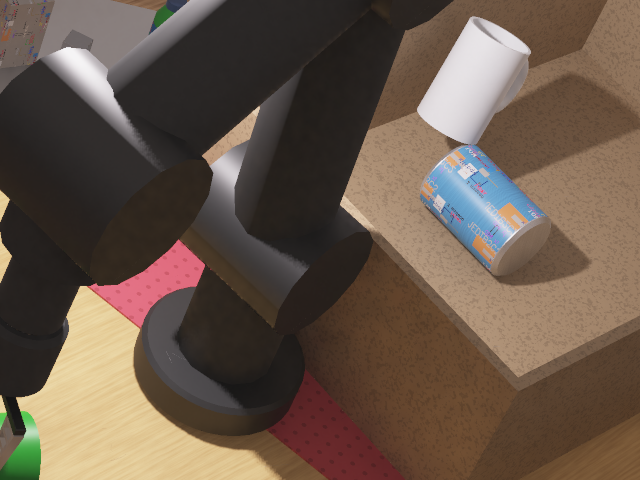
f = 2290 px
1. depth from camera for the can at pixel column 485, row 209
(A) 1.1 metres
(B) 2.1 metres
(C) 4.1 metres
(B)
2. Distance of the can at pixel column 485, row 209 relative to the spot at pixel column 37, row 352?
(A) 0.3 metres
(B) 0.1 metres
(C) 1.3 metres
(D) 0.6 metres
(D)
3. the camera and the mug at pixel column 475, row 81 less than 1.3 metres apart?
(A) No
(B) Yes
(A)
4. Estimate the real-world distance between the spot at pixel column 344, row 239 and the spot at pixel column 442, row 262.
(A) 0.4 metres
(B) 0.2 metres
(A)
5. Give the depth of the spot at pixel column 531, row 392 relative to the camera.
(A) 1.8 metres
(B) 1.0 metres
(A)
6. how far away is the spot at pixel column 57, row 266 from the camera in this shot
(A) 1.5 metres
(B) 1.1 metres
(A)
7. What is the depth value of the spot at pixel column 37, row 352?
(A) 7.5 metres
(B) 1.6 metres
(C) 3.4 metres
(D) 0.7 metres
(B)
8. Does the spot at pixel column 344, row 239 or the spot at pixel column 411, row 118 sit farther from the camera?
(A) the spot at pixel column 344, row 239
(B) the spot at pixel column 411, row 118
(B)
